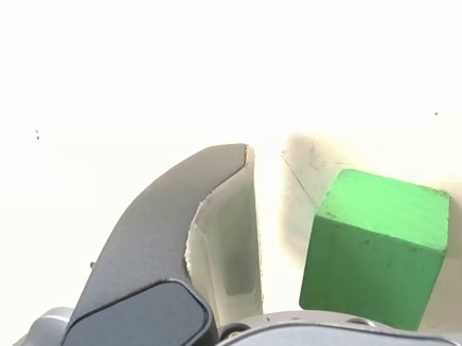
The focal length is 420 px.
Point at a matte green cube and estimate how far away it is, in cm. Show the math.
Position in the image: (377, 244)
Endpoints: (311, 235), (442, 263)
Size in pixels = sqrt((442 - 311)^2 + (263 - 235)^2) = 134 px
Physical size: about 3.9 cm
Depth = focal length * physical size / size in pixels = 420 * 3.9 / 134 = 12.2 cm
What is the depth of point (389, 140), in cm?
15.0
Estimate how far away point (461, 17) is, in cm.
12.5
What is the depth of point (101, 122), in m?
0.204
